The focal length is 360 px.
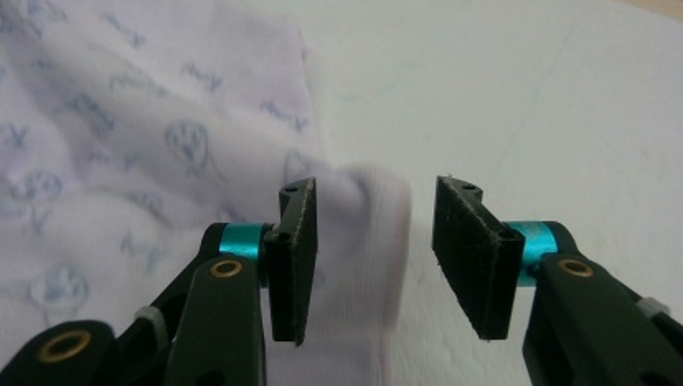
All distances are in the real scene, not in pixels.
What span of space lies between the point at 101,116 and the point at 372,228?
0.412ft

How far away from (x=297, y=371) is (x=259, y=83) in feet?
0.455

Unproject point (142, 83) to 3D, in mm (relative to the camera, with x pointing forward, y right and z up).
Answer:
(149, -83, 46)

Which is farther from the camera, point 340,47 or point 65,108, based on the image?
point 340,47

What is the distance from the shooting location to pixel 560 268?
2.68 inches

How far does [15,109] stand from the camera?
164 mm

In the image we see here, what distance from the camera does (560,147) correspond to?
0.189 meters

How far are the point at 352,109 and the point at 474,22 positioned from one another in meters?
0.118

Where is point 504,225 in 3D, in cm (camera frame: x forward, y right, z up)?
(7.9, 3.6, -0.7)

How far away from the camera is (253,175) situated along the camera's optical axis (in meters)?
0.134

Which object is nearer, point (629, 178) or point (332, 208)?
point (332, 208)

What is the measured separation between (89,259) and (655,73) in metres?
0.315

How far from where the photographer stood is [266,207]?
135 mm

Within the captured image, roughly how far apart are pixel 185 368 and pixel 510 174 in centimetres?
17.3

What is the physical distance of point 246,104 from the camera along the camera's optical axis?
0.588 ft

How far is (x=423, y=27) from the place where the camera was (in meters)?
0.240

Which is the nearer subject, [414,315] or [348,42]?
[414,315]

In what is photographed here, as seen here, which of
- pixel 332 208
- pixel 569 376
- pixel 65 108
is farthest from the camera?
pixel 65 108

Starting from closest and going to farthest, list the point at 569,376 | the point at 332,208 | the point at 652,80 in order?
the point at 569,376 → the point at 332,208 → the point at 652,80

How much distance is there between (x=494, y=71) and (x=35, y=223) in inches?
9.59

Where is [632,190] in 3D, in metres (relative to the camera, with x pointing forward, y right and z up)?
(0.176, 0.143, 0.001)

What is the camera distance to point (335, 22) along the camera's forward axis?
0.793 ft

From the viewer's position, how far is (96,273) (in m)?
0.124
